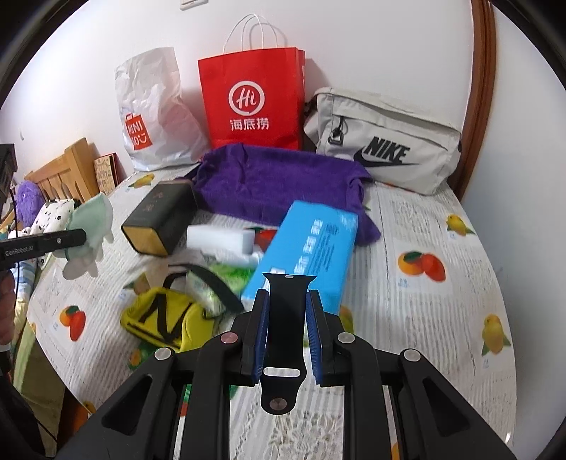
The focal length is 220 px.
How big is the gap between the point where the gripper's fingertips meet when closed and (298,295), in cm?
1.2

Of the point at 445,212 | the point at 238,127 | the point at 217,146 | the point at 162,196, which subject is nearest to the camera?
the point at 162,196

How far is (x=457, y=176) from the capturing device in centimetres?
51.0

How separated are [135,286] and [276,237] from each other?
0.218 metres

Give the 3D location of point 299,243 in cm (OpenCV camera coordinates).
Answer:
(1.2, 0.3, 23.0)

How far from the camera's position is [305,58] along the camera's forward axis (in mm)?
409

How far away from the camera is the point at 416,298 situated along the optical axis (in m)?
0.239

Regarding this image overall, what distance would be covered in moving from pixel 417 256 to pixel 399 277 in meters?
0.060

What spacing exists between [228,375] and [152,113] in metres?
0.536

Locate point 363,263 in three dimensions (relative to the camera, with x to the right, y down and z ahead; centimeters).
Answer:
(10.3, 3.1, 28.3)

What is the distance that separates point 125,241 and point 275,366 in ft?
1.210

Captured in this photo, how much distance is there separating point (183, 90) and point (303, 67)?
357mm

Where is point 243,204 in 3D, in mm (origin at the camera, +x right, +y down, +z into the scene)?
(-67, -56, 327)

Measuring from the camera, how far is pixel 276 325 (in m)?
0.110

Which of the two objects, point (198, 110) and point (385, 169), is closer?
point (385, 169)

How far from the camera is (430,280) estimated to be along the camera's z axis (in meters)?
0.256

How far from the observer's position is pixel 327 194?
1.280ft

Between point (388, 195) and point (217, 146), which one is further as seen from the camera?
point (217, 146)

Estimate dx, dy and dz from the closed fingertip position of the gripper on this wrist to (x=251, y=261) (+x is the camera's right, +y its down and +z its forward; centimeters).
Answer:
(-4.2, -1.3, 11.6)

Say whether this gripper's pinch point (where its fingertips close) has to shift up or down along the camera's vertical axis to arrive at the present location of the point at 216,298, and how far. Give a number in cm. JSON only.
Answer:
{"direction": "down", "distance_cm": 2.1}

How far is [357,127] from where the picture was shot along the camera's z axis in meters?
0.382

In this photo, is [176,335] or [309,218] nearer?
[176,335]

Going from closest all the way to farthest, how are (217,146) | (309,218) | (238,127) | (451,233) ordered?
(309,218)
(451,233)
(238,127)
(217,146)

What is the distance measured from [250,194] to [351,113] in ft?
0.860

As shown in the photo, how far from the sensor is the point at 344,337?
0.246ft

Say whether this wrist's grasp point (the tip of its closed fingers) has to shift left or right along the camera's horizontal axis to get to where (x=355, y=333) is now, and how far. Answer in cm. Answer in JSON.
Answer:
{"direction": "right", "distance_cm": 7.3}

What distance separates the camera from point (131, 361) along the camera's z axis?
0.177m
